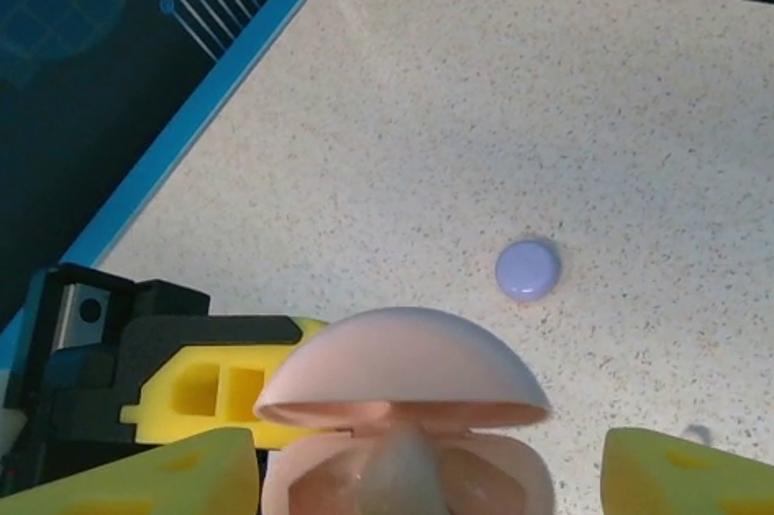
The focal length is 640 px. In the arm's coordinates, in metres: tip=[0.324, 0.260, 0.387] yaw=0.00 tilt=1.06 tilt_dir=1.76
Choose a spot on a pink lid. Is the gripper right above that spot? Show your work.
Pink lid: pixel (428, 366)
Going straight down, the gripper lands at: (444, 470)
Offset right in the image ~ 0.001 m
Offset up in the image ~ 0.013 m
Image right, in the arm's axes = (cos(yaw), sin(yaw)) = (cos(0.00), sin(0.00)) = (1.000, 0.000)
Image up, in the arm's axes = (-sin(yaw), cos(yaw)) = (0.000, 1.000)
Move = offset right * image right + offset up * image up = 0.001 * (1.000, 0.000) + 0.013 * (0.000, 1.000) = (0.001, 0.013) m
Goal = tip + move = (0.324, 0.260) + (0.001, 0.013) = (0.325, 0.273) m
Length of the move = sqrt(0.001**2 + 0.013**2) = 0.013 m
Lined up (within 0.02 m)? 0.013 < 0.02, so yes
